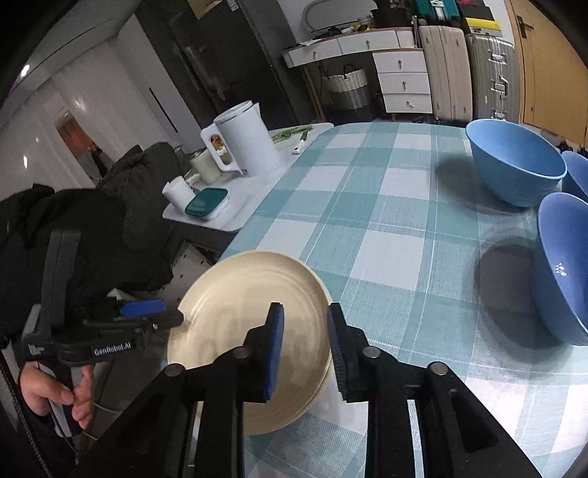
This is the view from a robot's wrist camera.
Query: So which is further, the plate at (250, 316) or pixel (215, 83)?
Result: My answer is pixel (215, 83).
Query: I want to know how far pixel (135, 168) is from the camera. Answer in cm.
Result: It's 106.4 cm away.
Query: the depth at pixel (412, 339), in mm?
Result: 185 mm, roughly.
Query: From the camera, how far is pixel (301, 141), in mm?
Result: 711 mm from the camera.
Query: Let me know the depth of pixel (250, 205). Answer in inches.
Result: 22.4 in, roughly.
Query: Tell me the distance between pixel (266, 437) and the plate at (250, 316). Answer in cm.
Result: Close to 13.8 cm.
